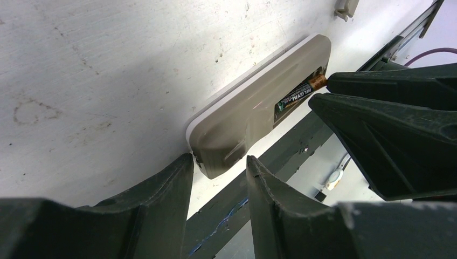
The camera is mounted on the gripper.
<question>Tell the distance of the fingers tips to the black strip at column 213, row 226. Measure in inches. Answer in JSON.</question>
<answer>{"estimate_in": 5.0}</answer>
